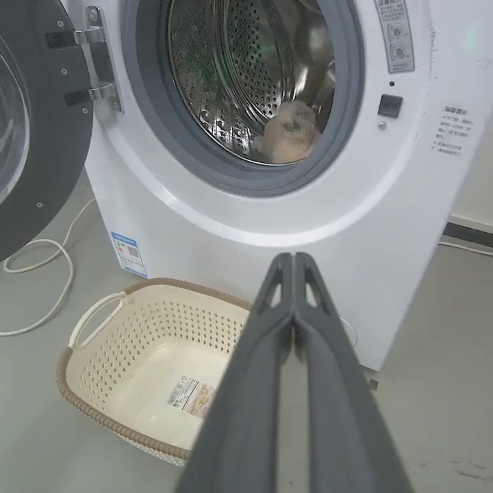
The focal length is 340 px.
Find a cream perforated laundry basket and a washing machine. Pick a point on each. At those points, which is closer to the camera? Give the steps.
Cream perforated laundry basket: pixel (149, 369), depth ~ 62.4 cm
Washing machine: pixel (287, 226), depth ~ 51.9 cm
Depths: 51.9 < 62.4
Closer to the camera: washing machine
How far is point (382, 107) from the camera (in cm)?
36.7
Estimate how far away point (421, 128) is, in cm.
34.4
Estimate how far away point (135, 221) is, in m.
0.651
